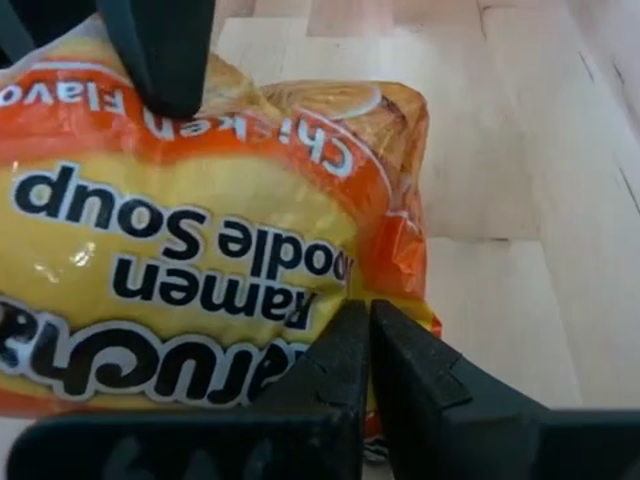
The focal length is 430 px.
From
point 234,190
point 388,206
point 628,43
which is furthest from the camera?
point 628,43

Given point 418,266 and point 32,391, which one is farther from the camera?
point 418,266

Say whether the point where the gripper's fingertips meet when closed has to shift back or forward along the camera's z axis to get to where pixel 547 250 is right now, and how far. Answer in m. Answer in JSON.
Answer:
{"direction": "forward", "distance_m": 0.020}

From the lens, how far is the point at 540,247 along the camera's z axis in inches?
5.09

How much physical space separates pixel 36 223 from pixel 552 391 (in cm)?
11.6

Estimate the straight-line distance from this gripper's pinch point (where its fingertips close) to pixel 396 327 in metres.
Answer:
0.02

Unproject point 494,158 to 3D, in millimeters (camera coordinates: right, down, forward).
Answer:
(62, -29, 153)

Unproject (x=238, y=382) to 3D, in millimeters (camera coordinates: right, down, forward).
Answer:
(-16, 28, 84)

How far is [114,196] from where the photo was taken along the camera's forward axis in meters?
0.07

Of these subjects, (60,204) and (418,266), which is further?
(418,266)

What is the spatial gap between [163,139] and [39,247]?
1.08 inches

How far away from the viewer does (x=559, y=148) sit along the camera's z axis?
0.15 metres

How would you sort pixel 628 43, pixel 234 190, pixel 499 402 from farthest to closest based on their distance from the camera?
pixel 628 43
pixel 234 190
pixel 499 402

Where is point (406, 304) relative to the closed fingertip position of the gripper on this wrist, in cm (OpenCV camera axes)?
(0.8, -0.5, -0.6)

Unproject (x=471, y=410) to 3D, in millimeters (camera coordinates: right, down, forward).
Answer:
(20, 22, 56)

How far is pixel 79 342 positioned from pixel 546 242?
12.5 cm

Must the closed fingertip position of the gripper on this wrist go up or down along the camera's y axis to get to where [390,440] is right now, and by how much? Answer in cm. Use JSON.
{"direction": "down", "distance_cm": 2.0}

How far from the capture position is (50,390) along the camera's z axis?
7.4 cm

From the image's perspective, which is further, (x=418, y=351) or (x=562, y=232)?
(x=562, y=232)

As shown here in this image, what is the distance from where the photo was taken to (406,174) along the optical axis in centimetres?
11.0

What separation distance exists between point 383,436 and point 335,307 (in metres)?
0.03

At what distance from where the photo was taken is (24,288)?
0.07 m

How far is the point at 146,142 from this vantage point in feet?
0.26

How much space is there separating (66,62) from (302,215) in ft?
0.17

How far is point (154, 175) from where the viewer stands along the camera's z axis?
0.08 metres

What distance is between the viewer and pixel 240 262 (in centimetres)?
8.2

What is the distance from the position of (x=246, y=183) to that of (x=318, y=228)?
0.057 feet
